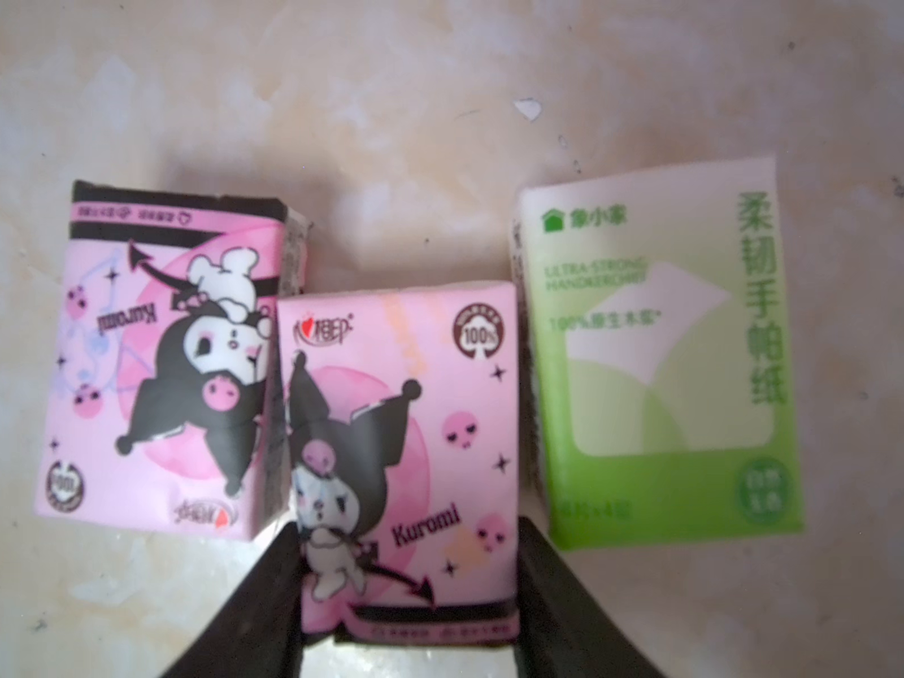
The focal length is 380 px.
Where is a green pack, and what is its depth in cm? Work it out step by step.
Position in the image: (653, 252)
Opposite edges: (536, 366), (788, 343)
Apparent span = sqrt((788 - 536)**2 + (366 - 343)**2) = 253 px
Actual span ~ 4.9 cm
Depth = focal length * actual span / apparent span = 380 * 4.9 / 253 = 7.4 cm
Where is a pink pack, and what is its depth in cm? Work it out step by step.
Position in the image: (397, 363)
Opposite edges: (292, 477), (516, 461)
Apparent span = sqrt((516 - 292)**2 + (477 - 461)**2) = 225 px
Actual span ~ 4.7 cm
Depth = focal length * actual span / apparent span = 380 * 4.7 / 225 = 7.9 cm
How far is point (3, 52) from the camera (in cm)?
11.5
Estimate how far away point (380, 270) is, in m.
0.107
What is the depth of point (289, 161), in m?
0.109
